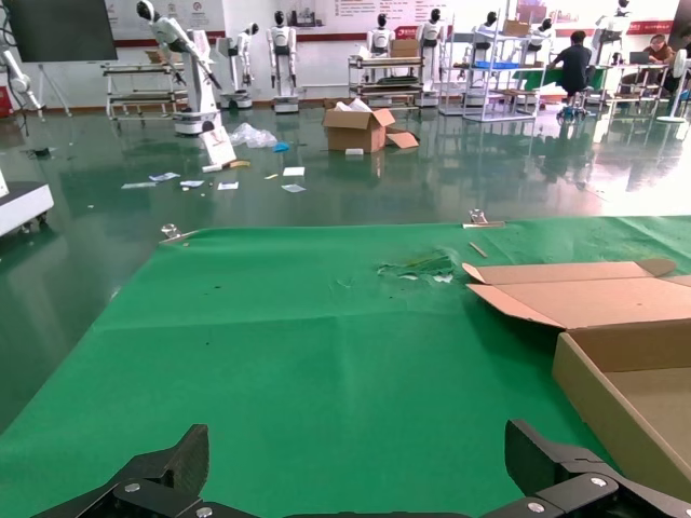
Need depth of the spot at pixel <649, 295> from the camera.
Approximately 0.53 meters
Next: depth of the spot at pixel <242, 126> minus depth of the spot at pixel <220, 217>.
Approximately 1.72 meters
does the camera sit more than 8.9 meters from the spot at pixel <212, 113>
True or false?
False
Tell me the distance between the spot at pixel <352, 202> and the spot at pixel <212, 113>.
Approximately 2.76 meters
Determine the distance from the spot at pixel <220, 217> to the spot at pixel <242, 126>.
Approximately 2.07 meters
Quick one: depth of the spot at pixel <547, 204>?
Approximately 2.85 meters
